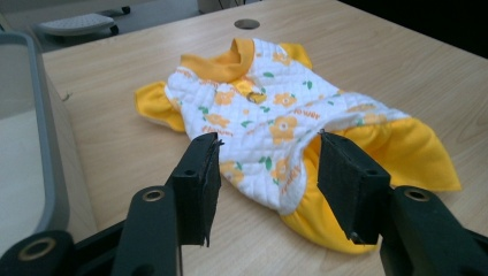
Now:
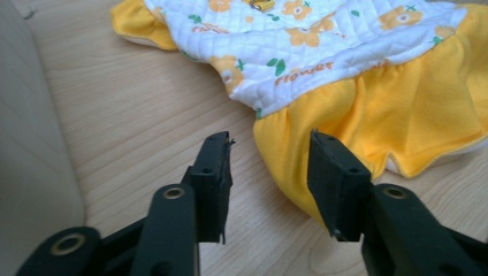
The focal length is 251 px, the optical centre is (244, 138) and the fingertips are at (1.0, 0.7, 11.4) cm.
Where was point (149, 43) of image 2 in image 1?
[164, 124]
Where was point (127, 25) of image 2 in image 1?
[148, 108]
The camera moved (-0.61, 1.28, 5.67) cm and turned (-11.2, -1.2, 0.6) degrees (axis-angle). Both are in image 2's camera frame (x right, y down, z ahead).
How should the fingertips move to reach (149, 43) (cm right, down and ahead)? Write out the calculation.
Same point in image 1: (164, 124)
Lens distortion: small
Without the rotation = (164, 124) rotated by (11.2, 1.2, -0.6) degrees = (167, 75)
Shift in y = 75 - 43 = 32 px
Pixels from centre = 75 - 138 = -63 px
Depth = (focal length * move down - pixels from centre * move ahead) / shift = (251 * 1.28 - (-63) * 5.67) / 32 = (321.28 - (-357.21)) / 32 = 678.49 / 32 = 21.2 cm
Right of the camera = (x - centre x) * depth / focal length = (149 - 244) * 21.2 / 251 = -8.0 cm
Down from the camera = (y - centre y) * depth / focal length = (43 - 138) * 21.2 / 251 = -8.0 cm
From the fingertips = (right, down, depth) - fingertips = (-8.0, -8.0, 21.2) - (1.0, 0.7, 11.4) = (-9.0, -8.7, 9.8) cm
Between the fingers? no
